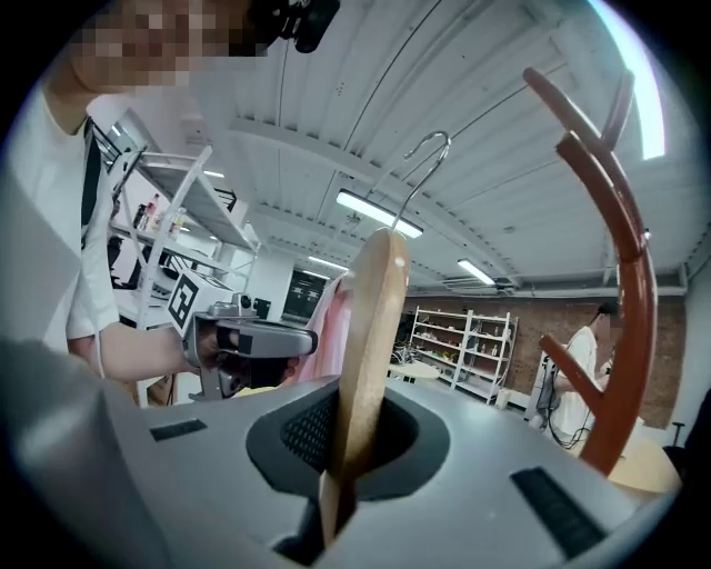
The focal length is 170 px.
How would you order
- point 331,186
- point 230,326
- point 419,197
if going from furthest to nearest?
1. point 331,186
2. point 419,197
3. point 230,326

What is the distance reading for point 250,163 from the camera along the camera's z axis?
1810 millimetres

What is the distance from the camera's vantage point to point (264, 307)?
473.4 cm

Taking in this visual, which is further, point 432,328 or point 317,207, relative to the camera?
point 432,328

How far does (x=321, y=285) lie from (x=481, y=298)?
4626 mm

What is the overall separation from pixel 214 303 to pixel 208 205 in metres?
1.427

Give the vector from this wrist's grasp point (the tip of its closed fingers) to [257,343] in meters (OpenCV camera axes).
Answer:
(-0.100, 0.009, 0.058)

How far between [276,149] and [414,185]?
169.8 cm

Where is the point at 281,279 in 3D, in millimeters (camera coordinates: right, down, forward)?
(-2225, -243, 4861)

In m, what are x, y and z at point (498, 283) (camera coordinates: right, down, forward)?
(3.273, -0.082, 3.158)

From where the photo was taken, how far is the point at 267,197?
263.2 cm

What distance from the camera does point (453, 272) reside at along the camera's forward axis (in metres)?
3.866

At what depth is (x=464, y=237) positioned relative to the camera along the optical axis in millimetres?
2098

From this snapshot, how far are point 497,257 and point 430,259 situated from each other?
1419 millimetres

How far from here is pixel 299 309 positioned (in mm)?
5023

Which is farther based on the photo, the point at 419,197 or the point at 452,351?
the point at 452,351

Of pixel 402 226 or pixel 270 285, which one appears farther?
pixel 270 285

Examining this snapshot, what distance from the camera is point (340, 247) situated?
13.752ft

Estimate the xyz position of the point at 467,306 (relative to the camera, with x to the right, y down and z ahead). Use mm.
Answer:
(3156, 525, 4206)

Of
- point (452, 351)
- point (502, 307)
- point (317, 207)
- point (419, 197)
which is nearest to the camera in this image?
point (419, 197)

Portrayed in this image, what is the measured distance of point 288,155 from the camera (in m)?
1.631

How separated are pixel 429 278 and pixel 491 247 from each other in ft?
6.513

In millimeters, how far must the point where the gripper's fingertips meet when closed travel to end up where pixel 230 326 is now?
148

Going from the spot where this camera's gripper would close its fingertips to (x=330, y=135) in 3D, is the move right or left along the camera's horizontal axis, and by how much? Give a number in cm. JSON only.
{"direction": "left", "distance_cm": 23.2}

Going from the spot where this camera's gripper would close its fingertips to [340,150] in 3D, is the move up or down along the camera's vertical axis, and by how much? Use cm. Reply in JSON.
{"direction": "up", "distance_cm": 145.5}

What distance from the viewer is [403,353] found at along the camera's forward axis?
2.230 metres

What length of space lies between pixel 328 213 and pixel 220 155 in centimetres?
191.9
